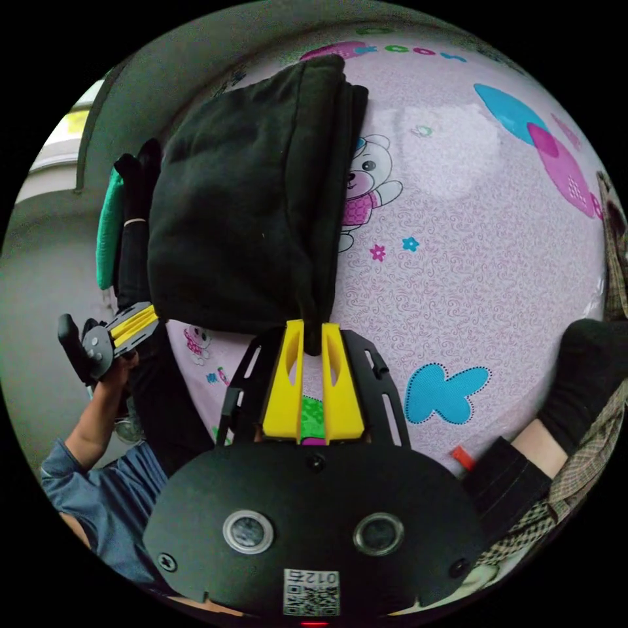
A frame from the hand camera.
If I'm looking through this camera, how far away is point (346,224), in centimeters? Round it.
16 centimeters
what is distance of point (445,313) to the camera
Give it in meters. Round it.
0.14 meters
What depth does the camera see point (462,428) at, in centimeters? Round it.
14 centimeters
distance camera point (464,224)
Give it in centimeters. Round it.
11 centimeters
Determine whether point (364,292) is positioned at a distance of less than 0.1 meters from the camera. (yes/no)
no
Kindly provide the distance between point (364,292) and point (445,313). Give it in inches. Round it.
3 inches
